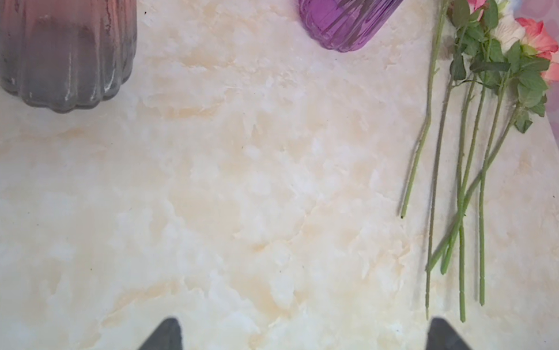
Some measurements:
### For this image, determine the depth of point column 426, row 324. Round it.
About 44 cm.

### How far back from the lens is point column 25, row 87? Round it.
About 28 cm.

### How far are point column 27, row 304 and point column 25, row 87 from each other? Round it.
About 14 cm.

